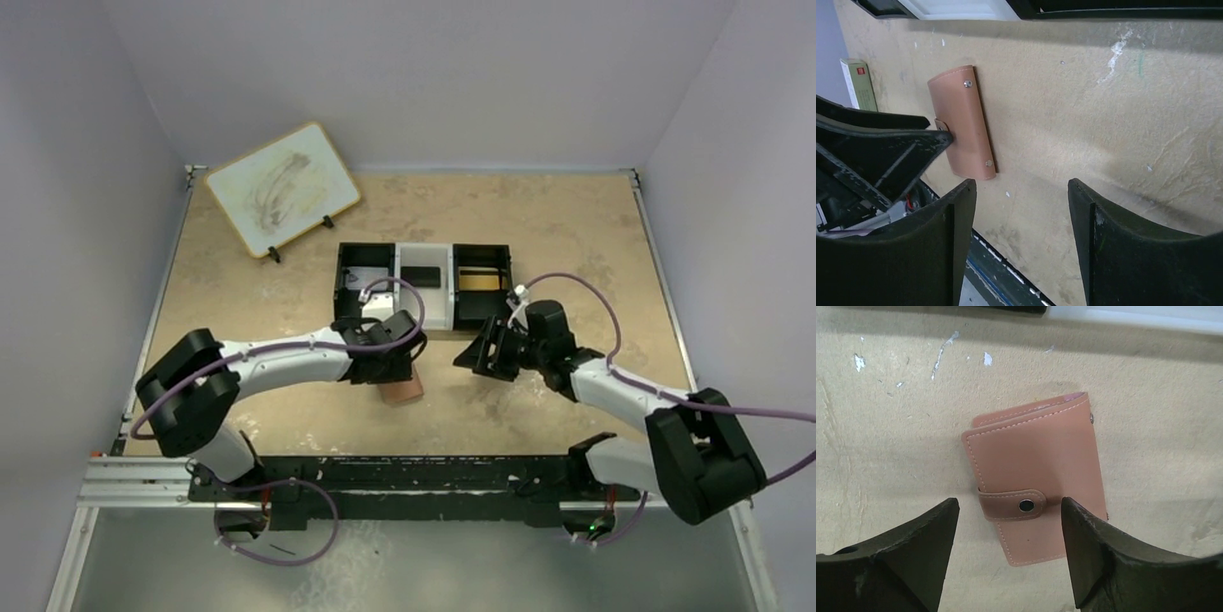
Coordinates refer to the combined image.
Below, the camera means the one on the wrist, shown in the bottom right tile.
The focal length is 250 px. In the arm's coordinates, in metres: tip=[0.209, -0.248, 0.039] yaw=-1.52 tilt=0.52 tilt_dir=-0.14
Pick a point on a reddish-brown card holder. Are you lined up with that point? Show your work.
Reddish-brown card holder: at (1035, 465)
Going straight down, the gripper lands at: (1008, 500)
Gap right in the picture ≈ 0.016 m
Gap up in the picture ≈ 0.022 m
Picture right, in the arm's axes = (cos(yaw), sin(yaw)) = (cos(-1.52), sin(-1.52)) = (0.051, -0.999)
Picture up, in the arm's axes = (-sin(yaw), cos(yaw)) = (0.999, 0.051)
Move = gap right * picture right + gap up * picture up = 0.016 * (0.051, -0.999) + 0.022 * (0.999, 0.051) = (0.023, -0.015) m
Goal = tip + move = (0.209, -0.248) + (0.023, -0.015) = (0.232, -0.263) m
Distance to move = sqrt(0.023^2 + (-0.015)^2) = 0.027 m
Lined up (within 0.02 m)? 0.027 >= 0.02, so no
